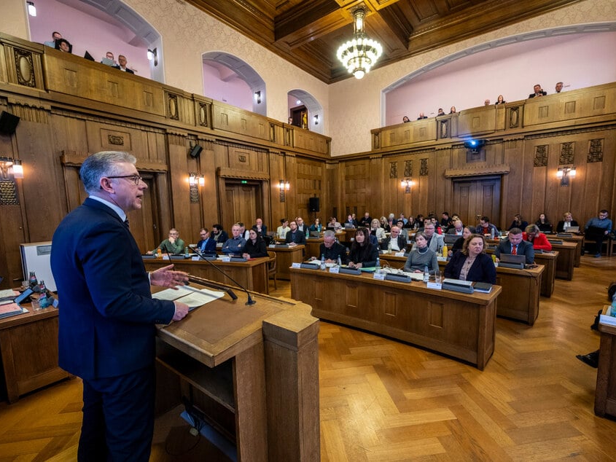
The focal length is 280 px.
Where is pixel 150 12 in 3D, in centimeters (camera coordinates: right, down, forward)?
(-357, -497, 648)

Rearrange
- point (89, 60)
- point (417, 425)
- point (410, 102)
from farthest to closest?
point (410, 102) → point (89, 60) → point (417, 425)

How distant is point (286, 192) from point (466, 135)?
21.4ft

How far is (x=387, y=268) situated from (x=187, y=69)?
7.19 m

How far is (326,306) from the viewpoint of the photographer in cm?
411

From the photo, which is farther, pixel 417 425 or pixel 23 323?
pixel 23 323

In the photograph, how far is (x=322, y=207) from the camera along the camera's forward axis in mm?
12264

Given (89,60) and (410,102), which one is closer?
(89,60)

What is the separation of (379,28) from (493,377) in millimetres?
9543

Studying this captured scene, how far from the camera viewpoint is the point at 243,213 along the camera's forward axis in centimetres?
918

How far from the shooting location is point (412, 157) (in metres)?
10.4

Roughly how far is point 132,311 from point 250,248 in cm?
423

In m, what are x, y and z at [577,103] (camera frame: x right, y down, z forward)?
(7.62, -3.59, 7.53)

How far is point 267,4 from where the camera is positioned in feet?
25.2

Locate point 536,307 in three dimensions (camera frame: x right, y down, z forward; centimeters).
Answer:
(326, 109, 381)

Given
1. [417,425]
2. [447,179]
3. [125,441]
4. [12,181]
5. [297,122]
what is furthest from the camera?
[297,122]

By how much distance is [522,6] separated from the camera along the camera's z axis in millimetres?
7632

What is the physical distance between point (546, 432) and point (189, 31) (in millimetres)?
9688

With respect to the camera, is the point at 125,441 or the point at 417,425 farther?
the point at 417,425

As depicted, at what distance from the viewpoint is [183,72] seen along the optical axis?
720 cm

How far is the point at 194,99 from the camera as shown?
7367 millimetres

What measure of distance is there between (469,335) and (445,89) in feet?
35.7

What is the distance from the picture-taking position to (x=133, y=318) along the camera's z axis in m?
1.17
